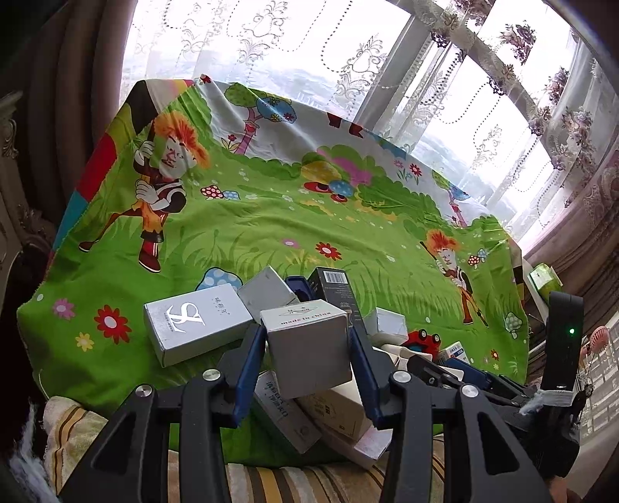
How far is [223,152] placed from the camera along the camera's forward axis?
372 mm

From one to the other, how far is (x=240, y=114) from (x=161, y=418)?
513 millimetres

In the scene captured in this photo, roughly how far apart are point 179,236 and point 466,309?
1.680 feet

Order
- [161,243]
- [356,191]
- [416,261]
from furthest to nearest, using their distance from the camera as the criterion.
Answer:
[356,191], [416,261], [161,243]

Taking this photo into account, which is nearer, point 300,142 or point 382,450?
point 382,450

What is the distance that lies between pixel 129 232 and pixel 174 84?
0.844ft

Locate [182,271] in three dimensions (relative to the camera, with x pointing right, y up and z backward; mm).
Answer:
(-128, -4, -226)

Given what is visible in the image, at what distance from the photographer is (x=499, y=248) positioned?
47.2cm

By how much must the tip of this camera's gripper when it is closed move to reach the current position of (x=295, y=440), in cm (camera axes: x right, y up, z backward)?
(-0.7, -9.2, -1.1)

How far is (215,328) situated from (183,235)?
14.2 cm

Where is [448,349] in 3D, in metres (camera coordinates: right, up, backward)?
(0.182, -0.105, -0.253)

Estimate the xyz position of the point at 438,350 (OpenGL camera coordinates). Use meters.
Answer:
(0.171, -0.107, -0.260)

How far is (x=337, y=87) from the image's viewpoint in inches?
18.20

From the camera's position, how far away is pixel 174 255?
9.23 inches

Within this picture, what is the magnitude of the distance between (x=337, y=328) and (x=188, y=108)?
1.309 ft

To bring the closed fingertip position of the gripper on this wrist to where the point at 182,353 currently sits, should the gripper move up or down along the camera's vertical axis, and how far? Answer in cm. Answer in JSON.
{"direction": "down", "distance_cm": 3.0}

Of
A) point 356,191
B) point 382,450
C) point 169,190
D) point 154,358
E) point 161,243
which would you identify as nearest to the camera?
point 382,450

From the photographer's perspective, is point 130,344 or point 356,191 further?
point 356,191

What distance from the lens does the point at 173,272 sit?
220 millimetres

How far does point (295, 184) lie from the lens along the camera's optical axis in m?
0.44

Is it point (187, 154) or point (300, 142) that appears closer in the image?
point (187, 154)

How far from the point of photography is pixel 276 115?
428mm

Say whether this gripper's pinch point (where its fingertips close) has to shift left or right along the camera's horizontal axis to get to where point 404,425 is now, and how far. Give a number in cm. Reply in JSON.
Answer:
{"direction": "right", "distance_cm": 2.8}

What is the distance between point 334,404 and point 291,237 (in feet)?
0.80

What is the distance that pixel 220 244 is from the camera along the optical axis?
27.7 cm

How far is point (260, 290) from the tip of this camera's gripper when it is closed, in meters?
0.09

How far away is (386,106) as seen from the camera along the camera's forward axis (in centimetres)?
49.8
